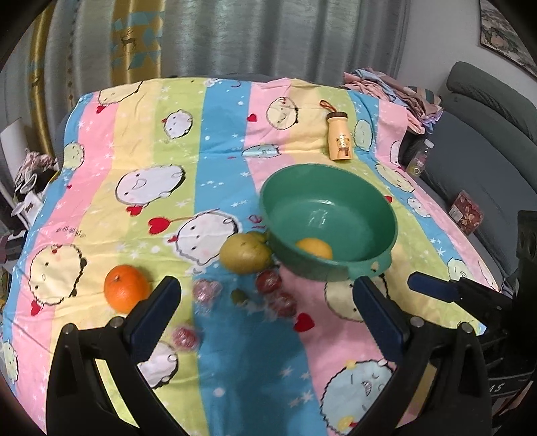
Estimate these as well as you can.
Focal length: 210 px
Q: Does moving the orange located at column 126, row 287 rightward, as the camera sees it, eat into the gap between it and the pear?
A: yes
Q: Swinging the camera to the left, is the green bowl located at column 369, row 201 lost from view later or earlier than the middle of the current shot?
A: earlier
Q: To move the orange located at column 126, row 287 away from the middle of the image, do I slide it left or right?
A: left
